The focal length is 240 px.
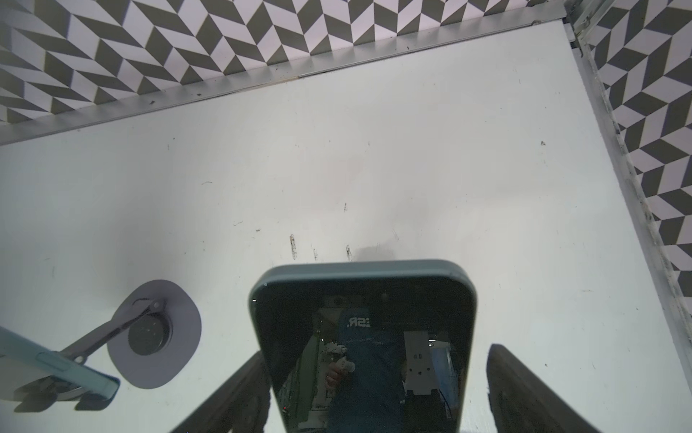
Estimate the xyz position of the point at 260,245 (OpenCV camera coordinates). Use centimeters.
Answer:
(-10.6, 1.6, 22.8)

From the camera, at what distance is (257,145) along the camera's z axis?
246 millimetres

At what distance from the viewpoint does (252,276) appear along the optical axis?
0.733ft

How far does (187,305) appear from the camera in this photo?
22.0 centimetres

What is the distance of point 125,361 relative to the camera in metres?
0.213

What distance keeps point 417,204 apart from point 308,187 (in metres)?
0.107

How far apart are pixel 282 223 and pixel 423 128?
0.166 meters

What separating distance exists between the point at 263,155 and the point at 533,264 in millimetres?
276

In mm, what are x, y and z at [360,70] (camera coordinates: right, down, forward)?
(-11, -159, 257)

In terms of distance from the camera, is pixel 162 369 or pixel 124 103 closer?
pixel 162 369

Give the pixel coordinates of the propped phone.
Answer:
[362, 300]

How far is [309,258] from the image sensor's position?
225mm

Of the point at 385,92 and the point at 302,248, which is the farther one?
the point at 385,92

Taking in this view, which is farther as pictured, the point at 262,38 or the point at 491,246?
the point at 262,38

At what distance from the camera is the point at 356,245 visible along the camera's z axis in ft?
0.741

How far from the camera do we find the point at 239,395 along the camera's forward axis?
2.78 inches

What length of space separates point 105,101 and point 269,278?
375mm

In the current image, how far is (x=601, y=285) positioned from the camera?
0.704 feet
